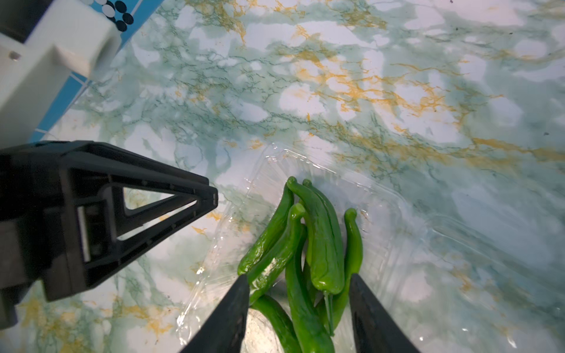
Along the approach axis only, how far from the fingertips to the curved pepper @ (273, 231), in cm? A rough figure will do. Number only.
8

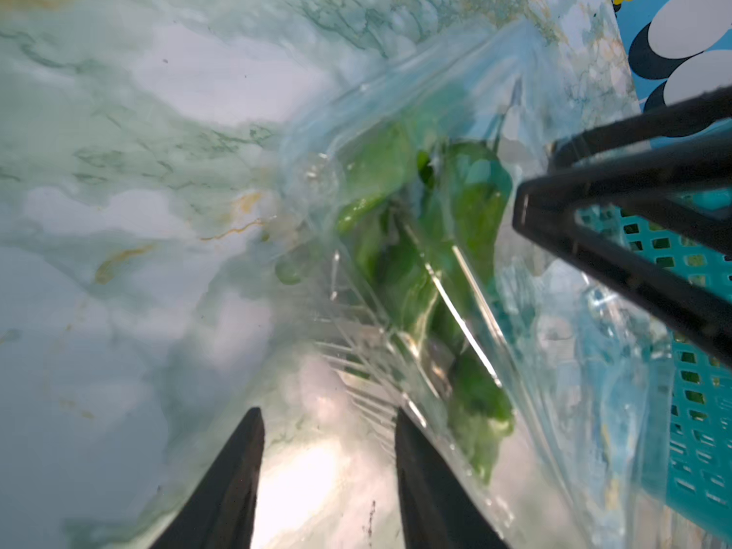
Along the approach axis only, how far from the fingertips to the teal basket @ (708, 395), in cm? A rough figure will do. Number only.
7

